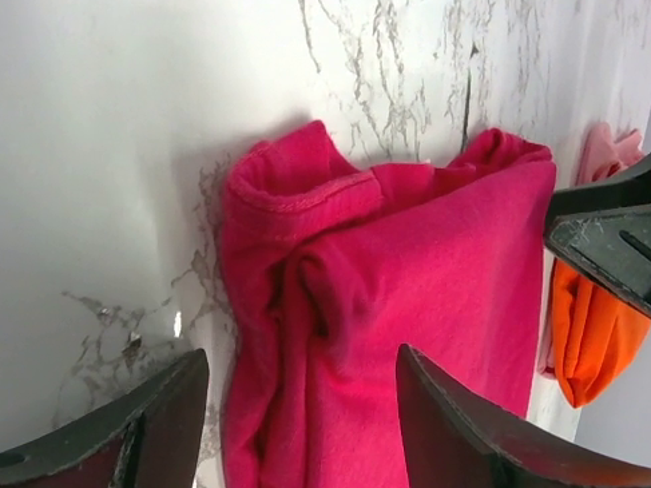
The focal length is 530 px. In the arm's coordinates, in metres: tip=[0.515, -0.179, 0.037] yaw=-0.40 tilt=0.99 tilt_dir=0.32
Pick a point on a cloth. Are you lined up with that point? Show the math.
Cloth: at (348, 262)
Spot straight below the gripper: (298, 360)
Offset right in the image: about 0.015 m
Offset up in the image: about 0.027 m
Image right, in the arm's axes = (cos(yaw), sin(yaw)) = (cos(-0.40), sin(-0.40)) = (0.921, -0.389)
Image up, in the arm's axes = (-sin(yaw), cos(yaw)) = (0.389, 0.921)
Move = offset right * image right + offset up * image up = 0.015 * (0.921, -0.389) + 0.027 * (0.389, 0.921) = (0.024, 0.019) m
Goal = tip + move = (0.515, -0.179) + (0.024, 0.019) = (0.539, -0.160) m
Distance to move = sqrt(0.024^2 + 0.019^2) = 0.031 m
Lined up (within 0.02 m)? 0.031 >= 0.02, so no
